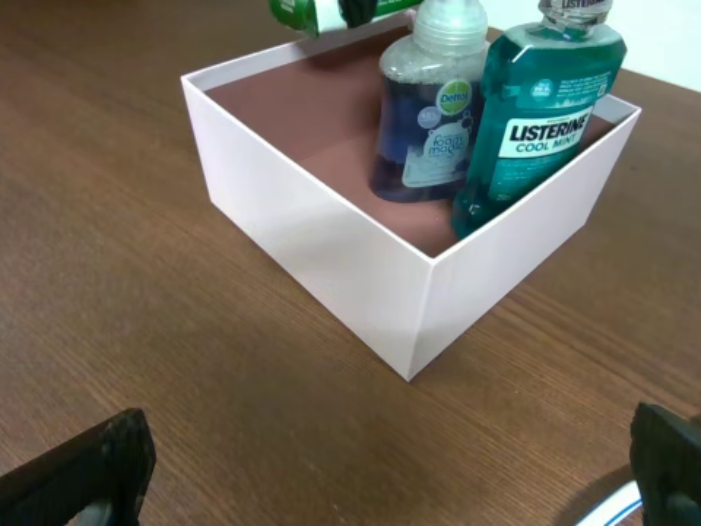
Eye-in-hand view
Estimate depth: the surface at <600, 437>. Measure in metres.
0.229 metres
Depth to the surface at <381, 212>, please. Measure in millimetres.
337 millimetres
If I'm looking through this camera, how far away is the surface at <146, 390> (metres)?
0.245 metres
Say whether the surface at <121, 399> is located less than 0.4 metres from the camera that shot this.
Yes
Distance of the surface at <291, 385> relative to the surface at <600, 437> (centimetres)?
15.9 centimetres
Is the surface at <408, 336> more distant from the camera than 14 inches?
No
